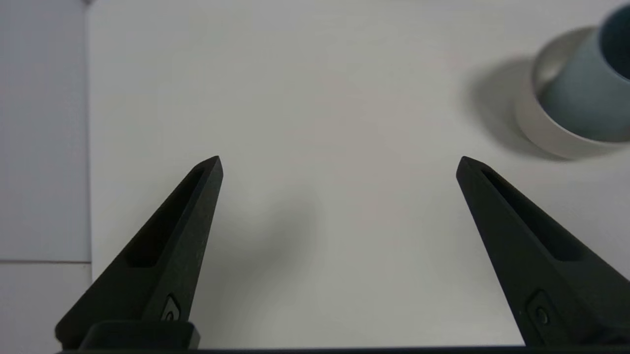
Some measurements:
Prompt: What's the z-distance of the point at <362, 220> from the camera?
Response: 12.5in

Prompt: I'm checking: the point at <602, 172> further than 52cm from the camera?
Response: no

